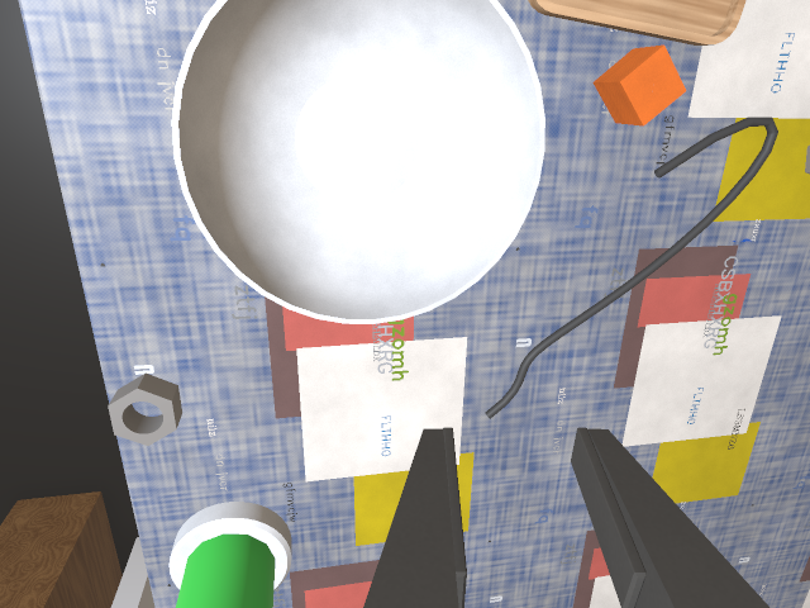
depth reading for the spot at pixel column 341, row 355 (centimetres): 38
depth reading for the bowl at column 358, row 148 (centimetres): 32
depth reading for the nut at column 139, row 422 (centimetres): 36
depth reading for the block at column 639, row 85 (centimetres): 31
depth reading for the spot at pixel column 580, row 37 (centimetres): 33
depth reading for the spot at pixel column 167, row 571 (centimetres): 42
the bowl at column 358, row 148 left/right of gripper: left
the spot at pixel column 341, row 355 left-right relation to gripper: left
